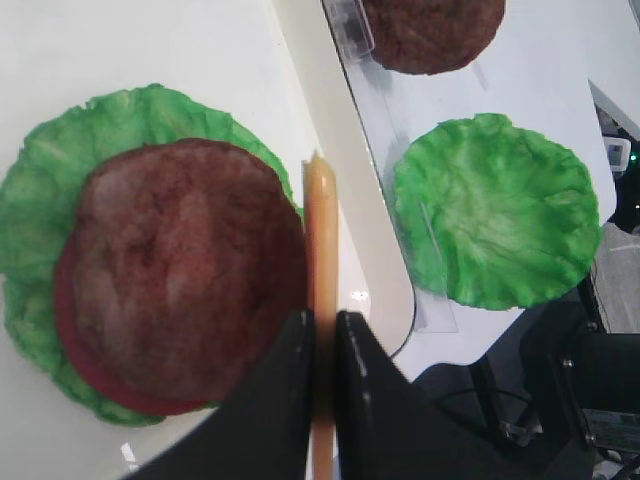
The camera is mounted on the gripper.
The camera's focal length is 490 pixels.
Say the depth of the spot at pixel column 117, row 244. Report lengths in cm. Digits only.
14.5

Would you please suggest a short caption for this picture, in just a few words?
Gripper above burger ingredients

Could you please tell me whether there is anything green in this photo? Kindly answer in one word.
Yes

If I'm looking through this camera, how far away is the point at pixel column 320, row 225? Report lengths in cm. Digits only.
10.8

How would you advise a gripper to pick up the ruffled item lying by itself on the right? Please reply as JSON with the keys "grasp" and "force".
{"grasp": "pinch the thin rim from the side", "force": "gentle"}

